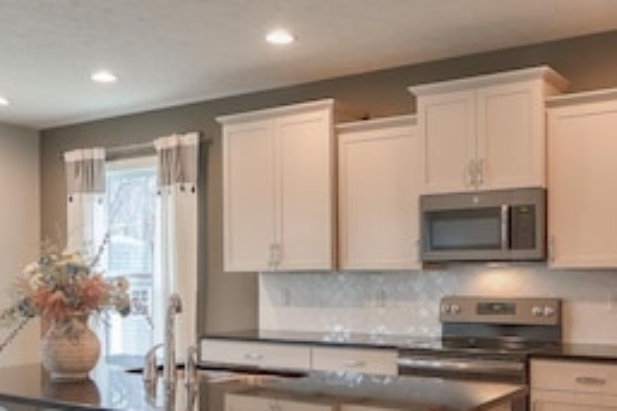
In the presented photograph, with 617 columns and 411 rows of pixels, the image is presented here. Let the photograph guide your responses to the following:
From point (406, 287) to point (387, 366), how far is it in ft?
2.72

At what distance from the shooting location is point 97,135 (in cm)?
689

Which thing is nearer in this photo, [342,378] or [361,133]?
[342,378]

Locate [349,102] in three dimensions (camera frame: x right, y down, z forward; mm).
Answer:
(298, -697, 5314)

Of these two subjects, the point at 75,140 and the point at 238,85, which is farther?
the point at 75,140

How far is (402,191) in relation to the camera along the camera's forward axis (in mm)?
4748

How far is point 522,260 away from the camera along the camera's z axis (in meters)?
4.15

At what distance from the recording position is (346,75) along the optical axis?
17.6 ft

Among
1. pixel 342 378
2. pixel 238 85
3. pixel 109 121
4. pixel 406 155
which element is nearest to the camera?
pixel 342 378

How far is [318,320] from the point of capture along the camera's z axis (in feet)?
17.7

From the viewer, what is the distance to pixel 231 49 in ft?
15.7

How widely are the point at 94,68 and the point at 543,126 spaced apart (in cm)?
298

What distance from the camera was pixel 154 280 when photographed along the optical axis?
6.32 meters

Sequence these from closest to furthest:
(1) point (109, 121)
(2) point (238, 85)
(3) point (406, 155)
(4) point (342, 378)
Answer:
(4) point (342, 378), (3) point (406, 155), (2) point (238, 85), (1) point (109, 121)

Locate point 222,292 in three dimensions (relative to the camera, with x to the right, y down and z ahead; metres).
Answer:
(-0.68, 0.71, 5.97)

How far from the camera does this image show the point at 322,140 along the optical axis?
5044mm

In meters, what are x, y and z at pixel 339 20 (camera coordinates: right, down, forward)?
(0.18, -0.99, 4.23)

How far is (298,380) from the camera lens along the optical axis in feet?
9.20

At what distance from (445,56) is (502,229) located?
4.24 feet

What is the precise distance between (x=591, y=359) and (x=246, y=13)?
2.55m

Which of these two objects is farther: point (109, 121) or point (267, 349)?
point (109, 121)

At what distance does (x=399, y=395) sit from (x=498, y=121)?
2301 millimetres

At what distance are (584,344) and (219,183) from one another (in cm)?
307
